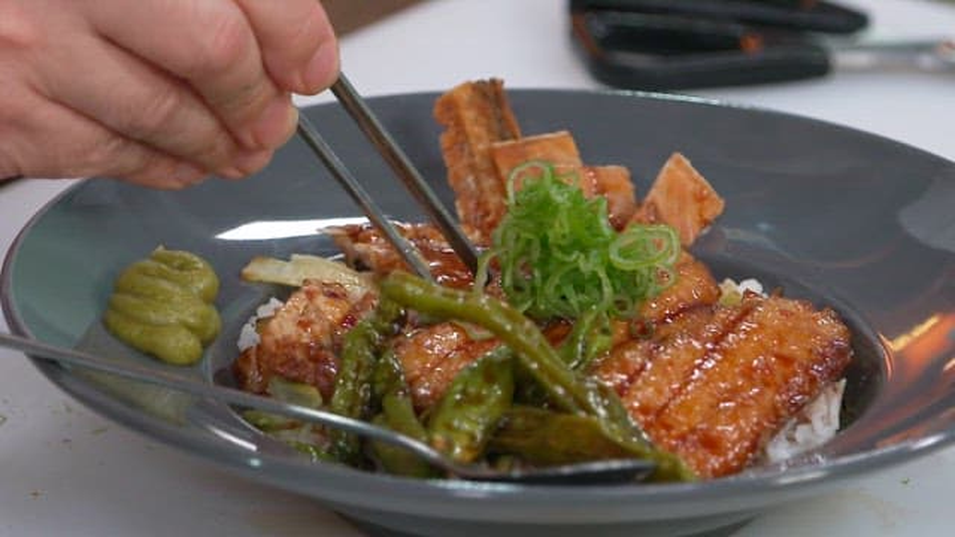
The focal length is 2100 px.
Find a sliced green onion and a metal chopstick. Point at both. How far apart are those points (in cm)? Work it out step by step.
Sliced green onion: pixel (573, 251), depth ~ 59.5 cm
Metal chopstick: pixel (405, 170), depth ~ 60.8 cm
Gap in the image plane ~ 5.4 cm
Depth gap = 60.8 - 59.5 = 1.3 cm
Distance = sqrt(gap in the image plane**2 + depth gap**2) = sqrt(5.4**2 + 1.3**2) = 5.6 cm
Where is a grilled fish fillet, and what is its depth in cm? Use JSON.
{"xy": [727, 378], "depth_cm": 55.5}
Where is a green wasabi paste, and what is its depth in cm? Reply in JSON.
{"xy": [166, 306], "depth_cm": 58.8}
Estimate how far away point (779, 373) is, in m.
0.562
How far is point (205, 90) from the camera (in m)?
0.550
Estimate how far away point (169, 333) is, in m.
0.577
